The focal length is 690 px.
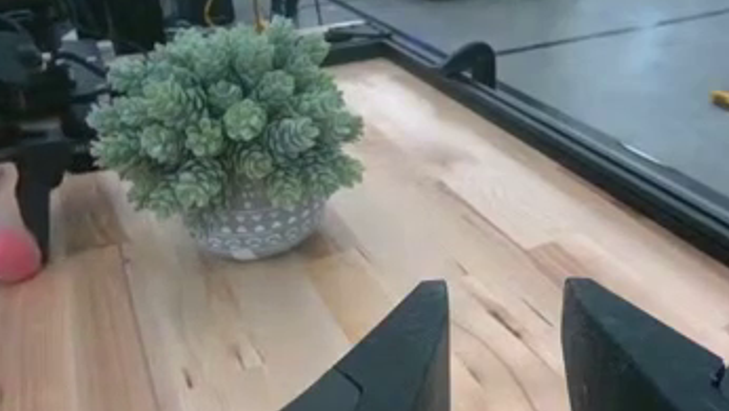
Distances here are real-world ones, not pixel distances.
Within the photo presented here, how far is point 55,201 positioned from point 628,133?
2369 mm

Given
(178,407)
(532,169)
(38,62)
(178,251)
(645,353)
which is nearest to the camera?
(645,353)

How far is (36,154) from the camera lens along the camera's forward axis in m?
0.46

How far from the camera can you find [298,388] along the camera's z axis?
0.34 m

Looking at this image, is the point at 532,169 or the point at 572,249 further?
the point at 532,169

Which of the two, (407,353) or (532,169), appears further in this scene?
(532,169)

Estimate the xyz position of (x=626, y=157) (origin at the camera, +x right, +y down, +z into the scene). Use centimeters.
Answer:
(20.0, -3.7, 50.0)

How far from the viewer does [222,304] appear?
40.7 centimetres

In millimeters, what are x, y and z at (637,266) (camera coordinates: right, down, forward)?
(169, 38, 407)

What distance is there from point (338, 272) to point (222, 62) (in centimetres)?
14.2

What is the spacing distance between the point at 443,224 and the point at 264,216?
12.9 centimetres

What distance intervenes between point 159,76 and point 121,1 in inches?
31.05

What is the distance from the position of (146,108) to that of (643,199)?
0.32 m

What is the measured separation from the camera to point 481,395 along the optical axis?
326 millimetres

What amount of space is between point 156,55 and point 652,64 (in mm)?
3240

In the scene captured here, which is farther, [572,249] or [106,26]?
[106,26]

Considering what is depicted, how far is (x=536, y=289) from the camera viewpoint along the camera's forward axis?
395 mm

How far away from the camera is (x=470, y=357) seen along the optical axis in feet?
1.15

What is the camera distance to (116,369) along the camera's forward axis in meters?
0.36

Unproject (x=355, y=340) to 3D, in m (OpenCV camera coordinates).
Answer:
(-0.004, 0.072, 0.369)

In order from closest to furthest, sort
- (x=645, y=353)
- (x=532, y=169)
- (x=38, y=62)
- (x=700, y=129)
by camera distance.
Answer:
(x=645, y=353) → (x=38, y=62) → (x=532, y=169) → (x=700, y=129)

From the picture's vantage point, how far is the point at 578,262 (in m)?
0.42

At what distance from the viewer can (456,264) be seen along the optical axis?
1.388 ft
